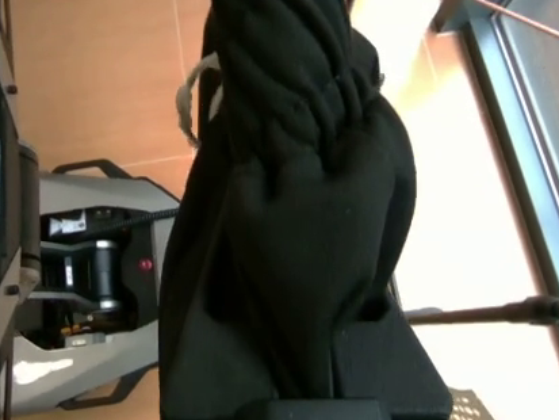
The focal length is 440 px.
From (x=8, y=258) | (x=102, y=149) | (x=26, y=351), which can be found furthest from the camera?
(x=102, y=149)

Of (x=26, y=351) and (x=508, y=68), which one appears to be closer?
(x=26, y=351)

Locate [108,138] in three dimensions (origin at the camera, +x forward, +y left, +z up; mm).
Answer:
(1348, 544, 226)

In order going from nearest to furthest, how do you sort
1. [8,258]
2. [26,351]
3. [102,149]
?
[8,258], [26,351], [102,149]

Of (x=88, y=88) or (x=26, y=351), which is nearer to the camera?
(x=26, y=351)

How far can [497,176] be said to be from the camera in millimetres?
1368

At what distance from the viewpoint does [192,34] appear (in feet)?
4.726

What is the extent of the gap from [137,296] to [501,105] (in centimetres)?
121.3

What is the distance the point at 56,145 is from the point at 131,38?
0.442 metres

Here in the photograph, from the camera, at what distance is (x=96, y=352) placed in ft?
3.137

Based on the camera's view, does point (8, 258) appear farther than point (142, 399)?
No

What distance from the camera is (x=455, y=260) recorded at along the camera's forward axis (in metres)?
1.301

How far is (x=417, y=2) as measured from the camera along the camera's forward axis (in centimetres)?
151.5

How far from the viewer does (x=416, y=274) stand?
1290 millimetres

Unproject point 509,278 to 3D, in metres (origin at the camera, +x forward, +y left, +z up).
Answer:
(1.292, -0.649, -0.194)

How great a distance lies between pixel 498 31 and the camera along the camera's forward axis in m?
1.467

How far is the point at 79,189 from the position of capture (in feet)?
3.493

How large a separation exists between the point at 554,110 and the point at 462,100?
10.19 inches

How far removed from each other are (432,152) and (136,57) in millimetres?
1004

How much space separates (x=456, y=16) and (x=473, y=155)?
0.467 meters

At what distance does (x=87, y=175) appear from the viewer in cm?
112.9

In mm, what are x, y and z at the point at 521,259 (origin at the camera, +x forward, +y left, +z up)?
(1306, -690, -141)

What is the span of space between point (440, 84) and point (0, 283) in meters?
1.390
